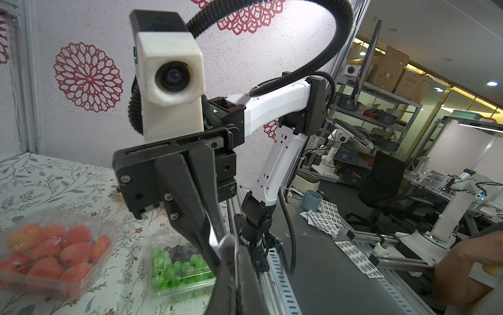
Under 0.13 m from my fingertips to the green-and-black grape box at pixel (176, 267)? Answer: No.
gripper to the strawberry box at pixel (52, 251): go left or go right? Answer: The strawberry box at pixel (52, 251)? left.
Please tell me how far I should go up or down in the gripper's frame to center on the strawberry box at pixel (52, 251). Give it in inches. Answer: The up/down move of the end effector in its own frame that lines it up with the strawberry box at pixel (52, 251) is 7.3 in down.
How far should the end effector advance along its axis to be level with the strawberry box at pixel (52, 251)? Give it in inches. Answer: The strawberry box at pixel (52, 251) is 5.4 in ahead.
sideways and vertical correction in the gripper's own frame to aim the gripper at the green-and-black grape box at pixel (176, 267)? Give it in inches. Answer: Aligning the claw with the green-and-black grape box at pixel (176, 267) in the tool frame takes 4.9 in to the left and 10.2 in down.
